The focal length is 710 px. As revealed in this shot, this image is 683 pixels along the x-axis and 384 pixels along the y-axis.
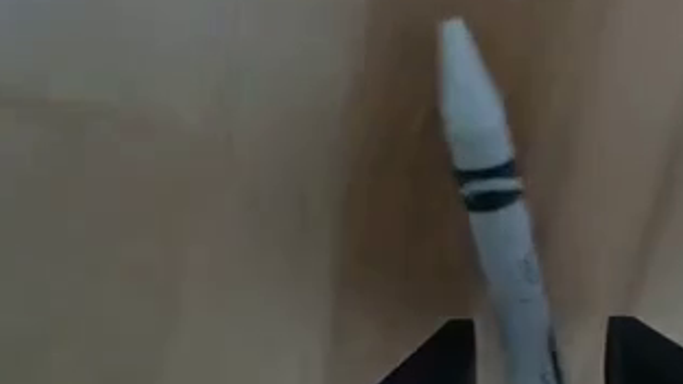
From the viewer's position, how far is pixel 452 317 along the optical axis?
0.361 feet

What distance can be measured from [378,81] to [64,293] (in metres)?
0.057

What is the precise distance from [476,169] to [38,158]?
61mm

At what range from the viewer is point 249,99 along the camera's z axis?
0.336ft

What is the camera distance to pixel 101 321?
0.115 meters

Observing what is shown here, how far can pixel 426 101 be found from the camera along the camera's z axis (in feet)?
0.328

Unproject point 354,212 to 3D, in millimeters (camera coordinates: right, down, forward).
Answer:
(2, 3, 106)

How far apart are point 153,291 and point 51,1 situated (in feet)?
0.139

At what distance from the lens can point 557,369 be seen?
108mm

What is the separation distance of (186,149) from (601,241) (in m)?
0.062

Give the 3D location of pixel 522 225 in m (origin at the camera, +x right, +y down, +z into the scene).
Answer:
(0.026, 0.005, 0.100)

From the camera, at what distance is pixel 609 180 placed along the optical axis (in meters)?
0.101

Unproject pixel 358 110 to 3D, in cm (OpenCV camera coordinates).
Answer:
(0.3, -1.1, 10.1)

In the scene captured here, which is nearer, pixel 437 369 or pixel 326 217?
pixel 437 369

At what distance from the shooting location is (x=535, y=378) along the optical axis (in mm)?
106

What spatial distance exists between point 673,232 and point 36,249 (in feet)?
0.312

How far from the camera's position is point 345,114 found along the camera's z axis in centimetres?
10.2

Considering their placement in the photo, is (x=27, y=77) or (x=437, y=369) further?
(x=27, y=77)

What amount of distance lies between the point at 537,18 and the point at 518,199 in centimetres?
2.5

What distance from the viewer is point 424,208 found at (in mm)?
105

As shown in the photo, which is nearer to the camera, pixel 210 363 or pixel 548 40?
pixel 548 40
